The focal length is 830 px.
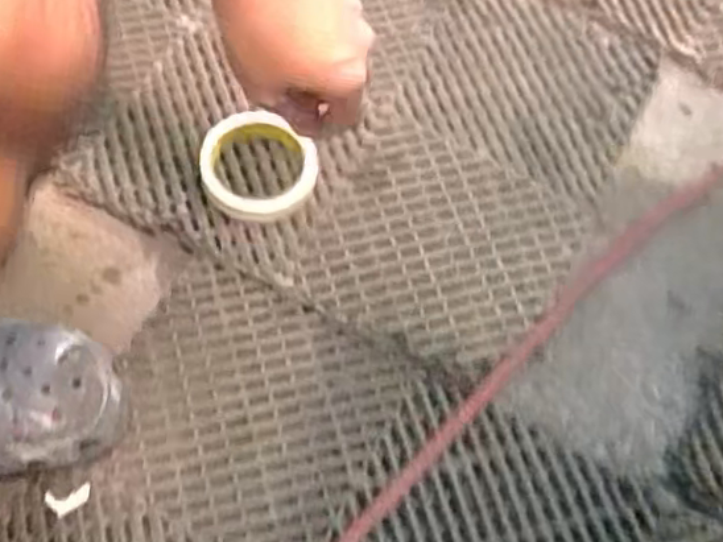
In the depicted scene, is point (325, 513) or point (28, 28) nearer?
point (28, 28)

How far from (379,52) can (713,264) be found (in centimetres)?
33.7

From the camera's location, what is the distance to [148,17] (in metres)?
0.751

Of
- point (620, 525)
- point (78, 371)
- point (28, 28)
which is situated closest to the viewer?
point (28, 28)

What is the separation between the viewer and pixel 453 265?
67.5 cm

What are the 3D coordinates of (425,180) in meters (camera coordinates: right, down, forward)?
(0.052, -0.076, 0.705)

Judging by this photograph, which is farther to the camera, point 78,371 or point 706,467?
point 706,467

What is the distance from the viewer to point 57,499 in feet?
1.812

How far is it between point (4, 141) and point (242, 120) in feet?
1.434

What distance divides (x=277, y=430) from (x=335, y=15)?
1.001 feet

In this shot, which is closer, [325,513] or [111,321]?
[325,513]

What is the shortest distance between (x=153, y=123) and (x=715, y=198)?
488 mm

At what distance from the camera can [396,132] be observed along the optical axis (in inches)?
28.45

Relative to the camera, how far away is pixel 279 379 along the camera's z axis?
24.61 inches

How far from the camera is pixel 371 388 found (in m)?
0.632

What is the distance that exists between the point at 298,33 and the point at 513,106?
36.6 cm

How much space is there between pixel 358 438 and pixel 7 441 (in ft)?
0.812

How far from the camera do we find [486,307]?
2.178 feet

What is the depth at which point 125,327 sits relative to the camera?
2.090 ft

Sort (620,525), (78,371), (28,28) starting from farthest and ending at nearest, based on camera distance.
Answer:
(620,525) > (78,371) > (28,28)

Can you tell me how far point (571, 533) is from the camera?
1.971 ft

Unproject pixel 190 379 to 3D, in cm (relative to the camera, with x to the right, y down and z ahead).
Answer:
(-13.0, 8.2, 61.7)

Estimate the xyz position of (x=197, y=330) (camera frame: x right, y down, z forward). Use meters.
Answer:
(-0.128, 0.046, 0.634)
